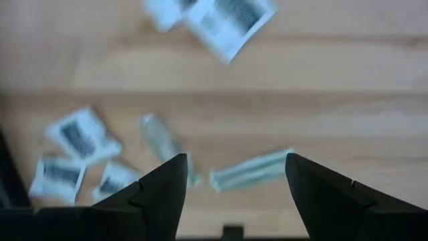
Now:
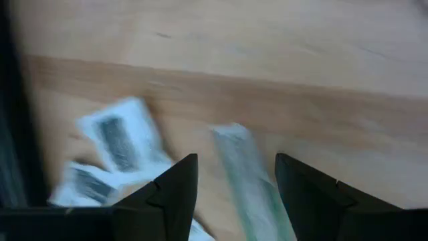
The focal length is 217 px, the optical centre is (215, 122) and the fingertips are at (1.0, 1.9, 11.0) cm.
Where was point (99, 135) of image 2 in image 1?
[62, 137]
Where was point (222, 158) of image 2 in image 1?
[147, 135]
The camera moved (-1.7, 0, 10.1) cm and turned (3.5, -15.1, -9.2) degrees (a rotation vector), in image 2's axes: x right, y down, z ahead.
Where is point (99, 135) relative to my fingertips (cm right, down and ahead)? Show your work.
Same point in image 1: (62, 137)
Lens distortion: small
Corrected for the turn = (62, 137) rotated by (-3.5, 15.1, 9.2) degrees = (134, 130)
Parallax in x = 134 - 99 = 35 px
Pixels from centre = 134 - 215 = -81 px
Depth = (focal length × move right - pixels from centre × move ahead) / parallax = (217 × (-1.7) - (-81) × 10.1) / 35 = (-368.9 - (-818.1)) / 35 = 449.2 / 35 = 12.8 cm
Right of the camera = (x - centre x) × depth / focal length = (99 - 215) × 12.8 / 217 = -6.8 cm
Down from the camera = (y - centre y) × depth / focal length = (135 - 122) × 12.8 / 217 = 0.8 cm
Offset = (right, down, depth) - fingertips = (-6.8, 0.8, 12.8) - (1.0, 1.9, 11.0) = (-7.8, -1.1, 1.8) cm
Would closing now pinch that exact spot? no
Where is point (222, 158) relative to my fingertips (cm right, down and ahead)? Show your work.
Same point in image 1: (147, 135)
Lens distortion: small, but there's too little parallax to triangulate reliably
Estimated depth ≈ 11.9 cm
Right of the camera = (x - centre x) × depth / focal length = (222 - 215) × 11.9 / 217 = 0.4 cm
Down from the camera = (y - centre y) × depth / focal length = (158 - 122) × 11.9 / 217 = 2.0 cm
Offset = (right, down, depth) - fingertips = (0.4, 2.0, 11.9) - (1.0, 1.9, 11.0) = (-0.6, 0.1, 0.9) cm
Would closing now pinch that exact spot? maybe
